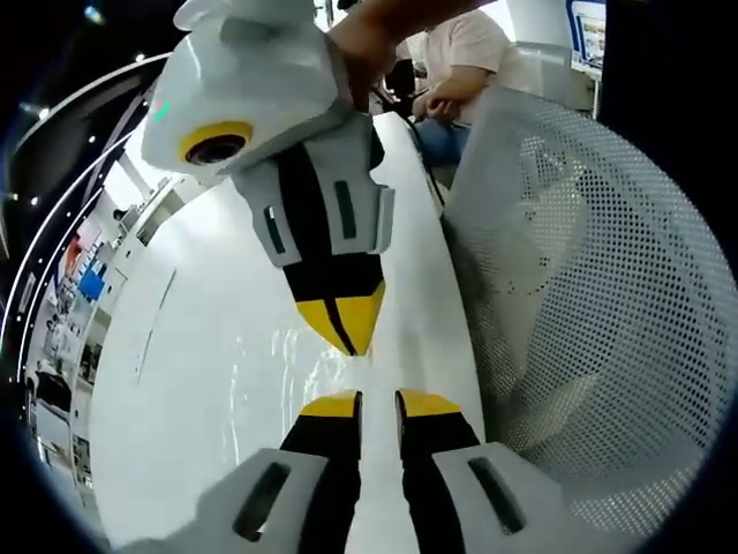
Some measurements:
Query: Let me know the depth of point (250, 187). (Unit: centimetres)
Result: 11.7
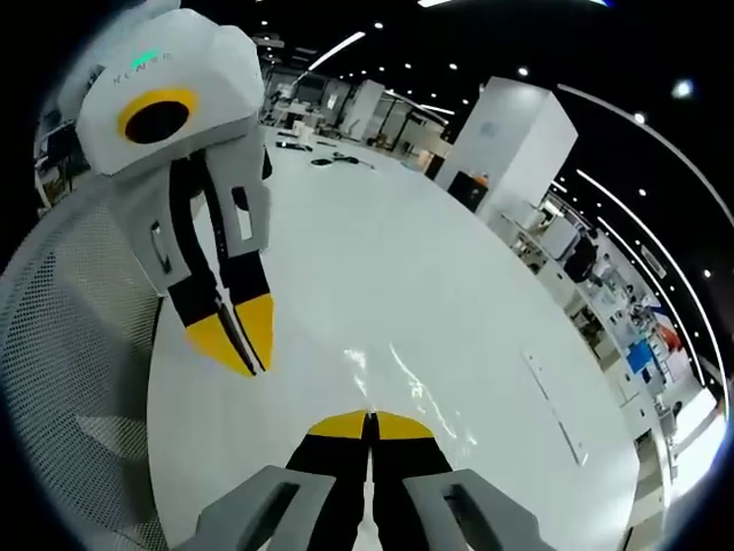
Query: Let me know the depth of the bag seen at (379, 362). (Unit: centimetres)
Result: 27.7
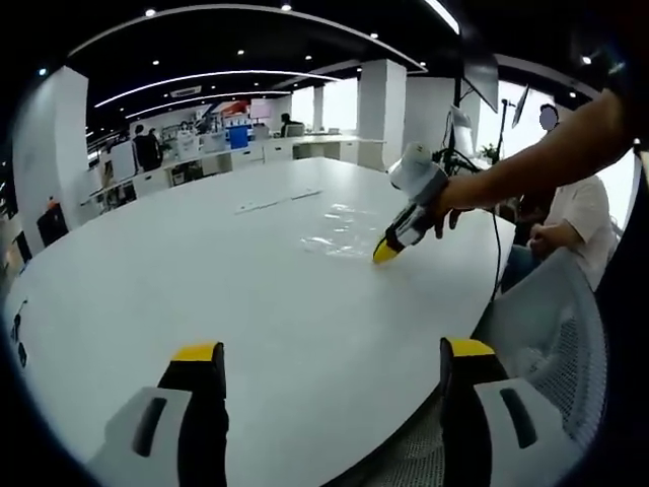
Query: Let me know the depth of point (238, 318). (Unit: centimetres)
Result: 26.5
